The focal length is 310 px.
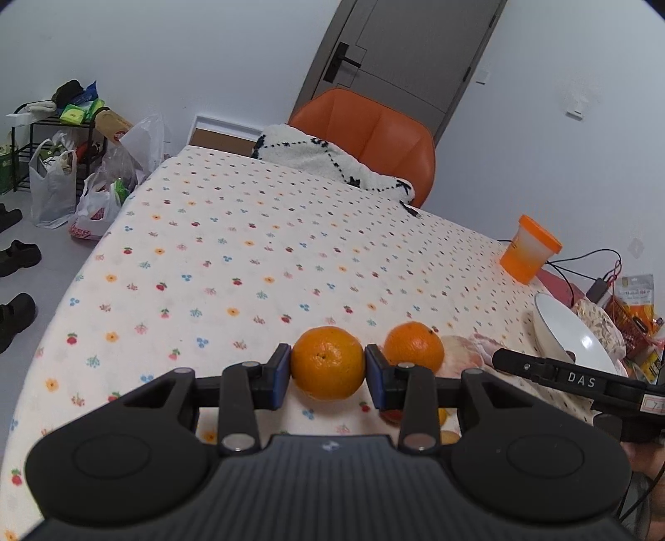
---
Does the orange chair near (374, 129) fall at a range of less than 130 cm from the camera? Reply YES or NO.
YES
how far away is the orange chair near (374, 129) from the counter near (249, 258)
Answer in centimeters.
82.8
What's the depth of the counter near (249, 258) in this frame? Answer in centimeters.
24.6
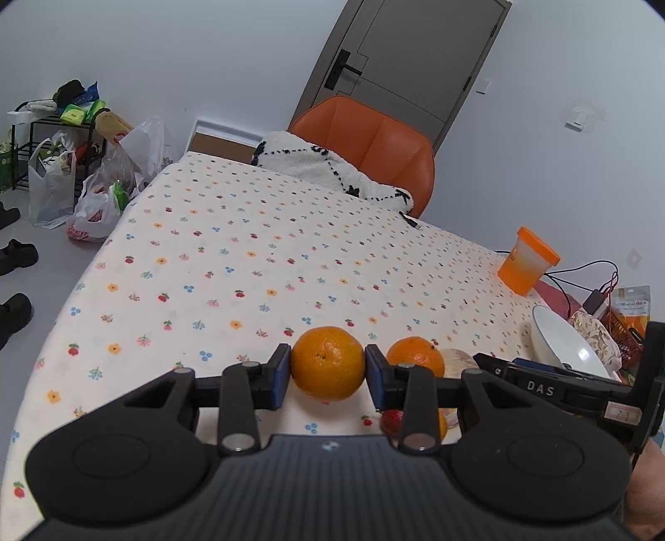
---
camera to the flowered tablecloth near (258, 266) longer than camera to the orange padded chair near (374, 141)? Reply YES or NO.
NO
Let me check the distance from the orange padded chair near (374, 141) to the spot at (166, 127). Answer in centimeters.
103.2
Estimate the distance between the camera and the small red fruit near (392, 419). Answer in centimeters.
16.7
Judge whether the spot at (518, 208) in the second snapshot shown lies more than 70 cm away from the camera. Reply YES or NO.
YES
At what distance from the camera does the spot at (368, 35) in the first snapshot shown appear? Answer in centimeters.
123.0
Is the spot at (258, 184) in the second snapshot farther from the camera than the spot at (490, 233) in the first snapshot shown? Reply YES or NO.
NO
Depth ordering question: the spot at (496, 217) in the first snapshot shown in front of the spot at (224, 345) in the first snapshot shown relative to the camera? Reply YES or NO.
NO
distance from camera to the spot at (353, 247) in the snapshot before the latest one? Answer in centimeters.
33.2
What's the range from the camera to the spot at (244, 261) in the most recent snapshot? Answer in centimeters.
25.1
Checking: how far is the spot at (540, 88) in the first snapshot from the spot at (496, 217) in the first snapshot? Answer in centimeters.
69.7
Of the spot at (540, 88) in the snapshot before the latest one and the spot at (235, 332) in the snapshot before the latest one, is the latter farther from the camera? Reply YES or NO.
NO
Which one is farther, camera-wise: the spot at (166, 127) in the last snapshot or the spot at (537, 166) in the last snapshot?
spot at (166, 127) in the last snapshot
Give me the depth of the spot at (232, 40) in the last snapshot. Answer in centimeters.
112.6
